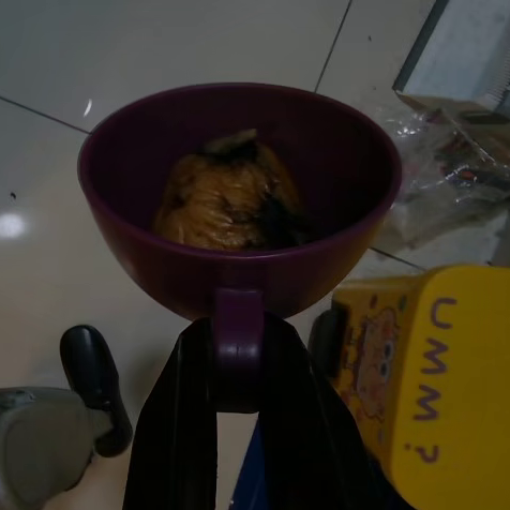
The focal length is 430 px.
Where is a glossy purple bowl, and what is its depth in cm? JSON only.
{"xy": [316, 147], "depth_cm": 15.1}
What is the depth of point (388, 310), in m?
0.402
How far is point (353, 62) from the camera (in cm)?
61.6
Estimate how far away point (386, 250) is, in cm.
61.5
